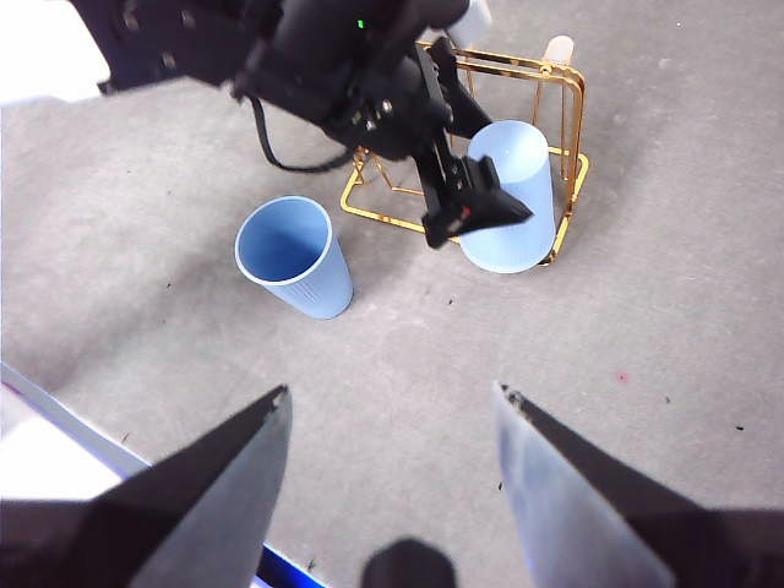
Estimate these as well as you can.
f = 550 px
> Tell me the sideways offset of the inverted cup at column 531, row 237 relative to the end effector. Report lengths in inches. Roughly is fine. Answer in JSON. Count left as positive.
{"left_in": -4}
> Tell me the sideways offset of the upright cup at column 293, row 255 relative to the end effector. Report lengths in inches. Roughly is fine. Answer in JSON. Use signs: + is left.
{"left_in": 4}
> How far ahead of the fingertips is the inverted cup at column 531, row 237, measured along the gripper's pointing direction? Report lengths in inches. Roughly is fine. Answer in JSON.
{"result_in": 12}
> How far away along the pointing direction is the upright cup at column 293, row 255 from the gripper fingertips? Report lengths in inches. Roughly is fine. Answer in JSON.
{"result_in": 15}
